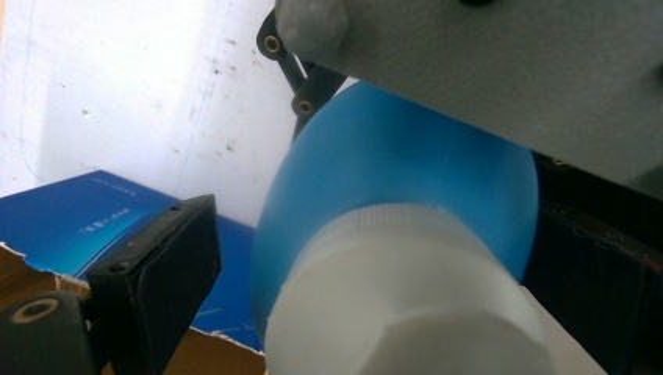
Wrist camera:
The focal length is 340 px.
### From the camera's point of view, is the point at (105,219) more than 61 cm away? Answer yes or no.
no

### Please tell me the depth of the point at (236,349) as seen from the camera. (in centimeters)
I'd estimate 33.2 cm.

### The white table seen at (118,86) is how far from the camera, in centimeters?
34.3 cm, roughly.

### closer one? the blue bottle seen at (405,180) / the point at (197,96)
The blue bottle seen at (405,180) is closest.

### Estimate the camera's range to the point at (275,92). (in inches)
Its depth is about 13.3 in.

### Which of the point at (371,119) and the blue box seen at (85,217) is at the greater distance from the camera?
I'd go with the blue box seen at (85,217).

